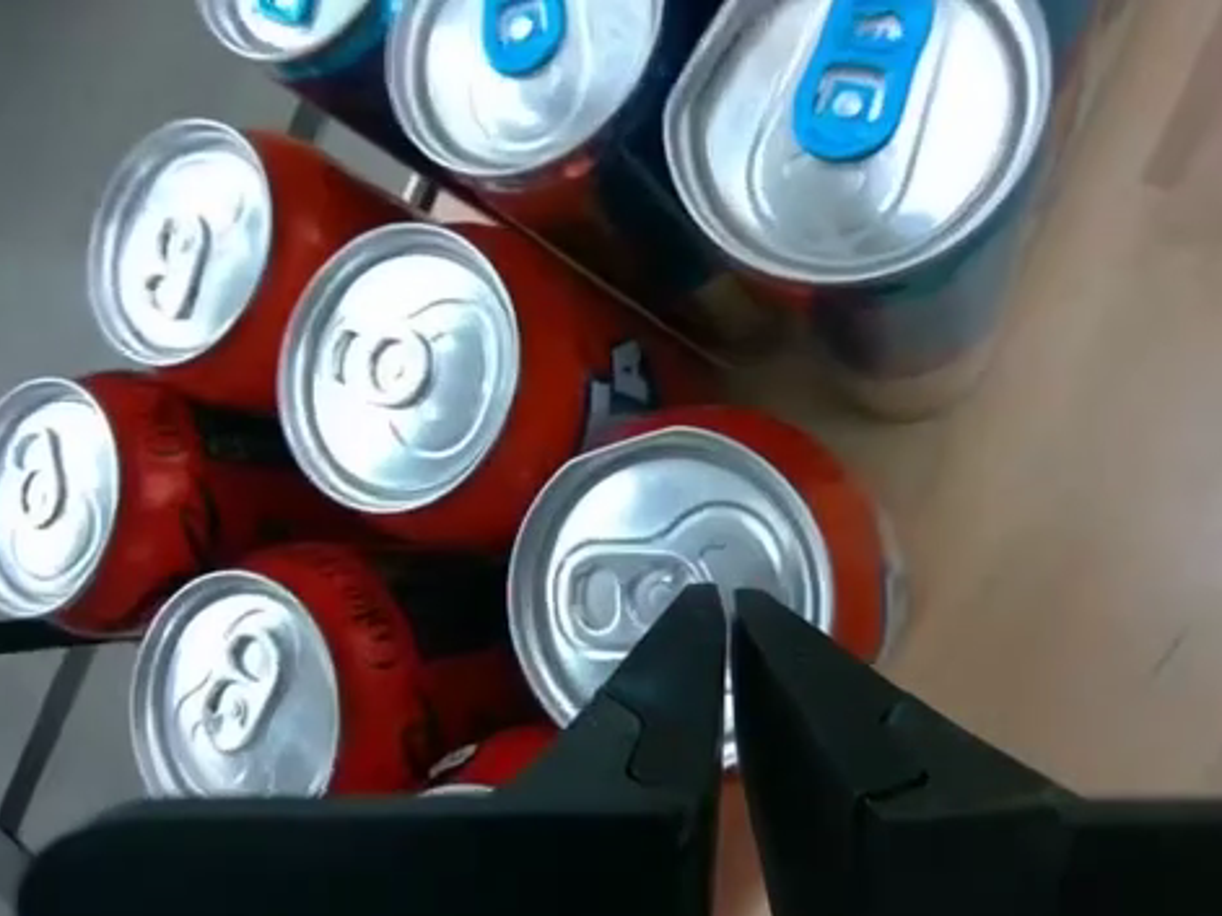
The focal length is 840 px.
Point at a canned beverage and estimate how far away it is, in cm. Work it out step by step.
Position in the image: (229, 208)
Opposite edges: (146, 363), (297, 140)
Apparent size = √((297 − 146)² + (363 − 140)²) = 269 px
Physical size ≈ 5.9 cm
Depth = focal length × physical size / apparent size = 840 × 5.9 / 269 = 18.4 cm
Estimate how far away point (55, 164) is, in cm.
177.9
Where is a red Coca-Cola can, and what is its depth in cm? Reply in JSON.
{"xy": [315, 686], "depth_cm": 15.8}
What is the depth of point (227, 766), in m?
0.164
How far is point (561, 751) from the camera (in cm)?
6.4
